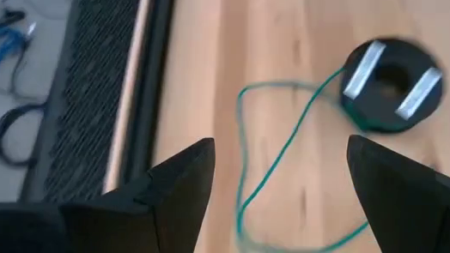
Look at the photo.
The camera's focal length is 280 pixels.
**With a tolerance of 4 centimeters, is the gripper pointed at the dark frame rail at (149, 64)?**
no

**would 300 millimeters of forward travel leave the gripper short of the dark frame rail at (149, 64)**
no

